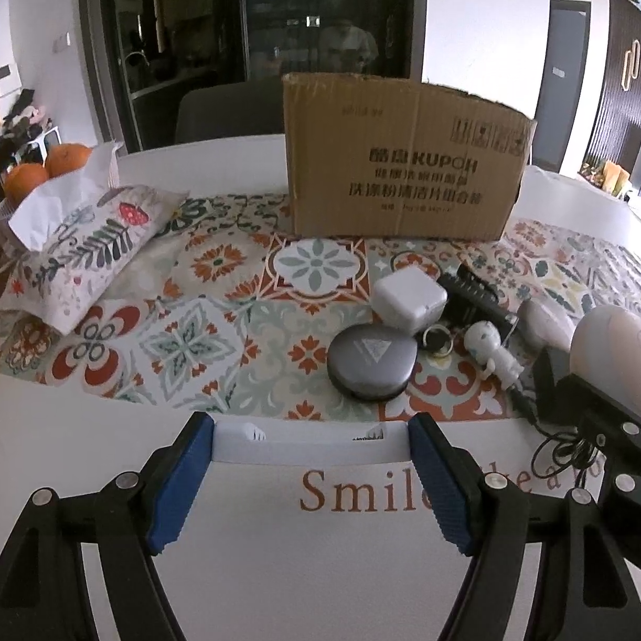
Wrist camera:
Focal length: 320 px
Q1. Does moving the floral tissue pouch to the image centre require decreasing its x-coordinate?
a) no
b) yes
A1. a) no

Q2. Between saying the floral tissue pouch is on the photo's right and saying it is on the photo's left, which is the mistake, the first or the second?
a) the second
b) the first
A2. b) the first

